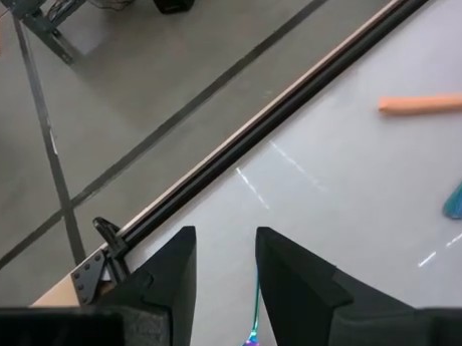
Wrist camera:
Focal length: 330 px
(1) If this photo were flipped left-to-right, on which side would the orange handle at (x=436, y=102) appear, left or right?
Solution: left
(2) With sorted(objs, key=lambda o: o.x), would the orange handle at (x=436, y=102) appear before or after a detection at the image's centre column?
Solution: after
